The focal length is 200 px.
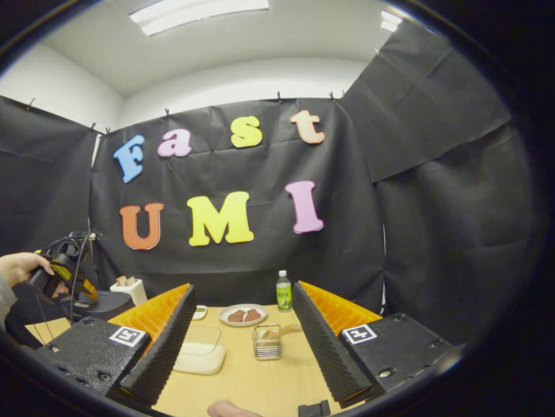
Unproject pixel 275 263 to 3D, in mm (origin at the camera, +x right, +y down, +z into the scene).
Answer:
(-3, 317, 978)

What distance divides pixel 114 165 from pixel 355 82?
1.803m

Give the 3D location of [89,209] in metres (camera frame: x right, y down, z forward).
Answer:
(-1.198, 0.005, 0.827)

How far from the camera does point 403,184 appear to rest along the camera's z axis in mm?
861

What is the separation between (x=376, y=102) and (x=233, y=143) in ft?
3.107

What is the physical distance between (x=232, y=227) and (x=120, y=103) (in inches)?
100.39

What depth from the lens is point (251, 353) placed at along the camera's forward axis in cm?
40.8

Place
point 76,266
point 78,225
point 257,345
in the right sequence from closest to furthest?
point 76,266
point 257,345
point 78,225

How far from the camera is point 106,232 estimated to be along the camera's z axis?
0.851m

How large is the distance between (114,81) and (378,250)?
3.370m

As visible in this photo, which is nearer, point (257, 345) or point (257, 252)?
point (257, 345)

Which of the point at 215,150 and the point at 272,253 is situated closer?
the point at 272,253

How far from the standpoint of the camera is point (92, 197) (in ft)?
2.803

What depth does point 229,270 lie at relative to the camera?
947mm

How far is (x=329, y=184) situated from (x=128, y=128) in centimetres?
147.6

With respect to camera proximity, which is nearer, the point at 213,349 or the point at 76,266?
the point at 76,266

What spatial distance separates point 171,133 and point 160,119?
20.9cm

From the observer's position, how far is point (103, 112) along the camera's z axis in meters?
1.335

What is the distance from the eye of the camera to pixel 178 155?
104.5 cm

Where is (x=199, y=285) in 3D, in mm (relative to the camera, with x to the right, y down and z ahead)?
(-397, 470, 907)

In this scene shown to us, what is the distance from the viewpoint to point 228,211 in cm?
102.8

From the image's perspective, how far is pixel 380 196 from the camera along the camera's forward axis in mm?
1041

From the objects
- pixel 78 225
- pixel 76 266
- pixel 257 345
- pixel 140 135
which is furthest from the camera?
pixel 140 135
